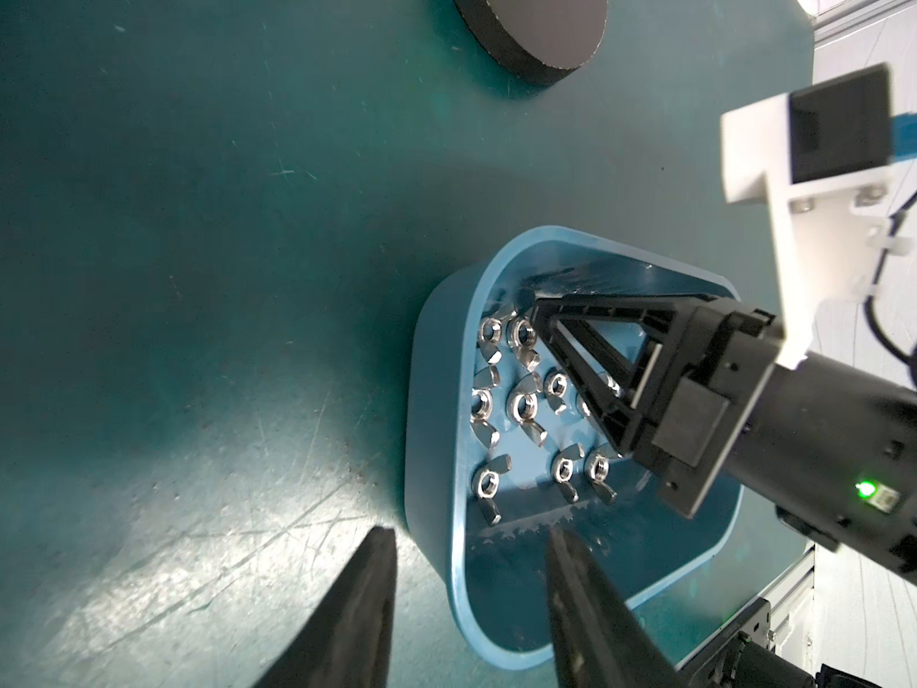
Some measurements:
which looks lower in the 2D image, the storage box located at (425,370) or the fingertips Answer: The fingertips are lower in the 2D image.
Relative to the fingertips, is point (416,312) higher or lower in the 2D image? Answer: In the 2D image, point (416,312) appears higher than the fingertips.
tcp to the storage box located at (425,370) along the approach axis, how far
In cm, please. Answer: Roughly 7.4 centimeters ahead of the tips.
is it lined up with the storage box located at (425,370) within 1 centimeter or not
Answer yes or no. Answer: no
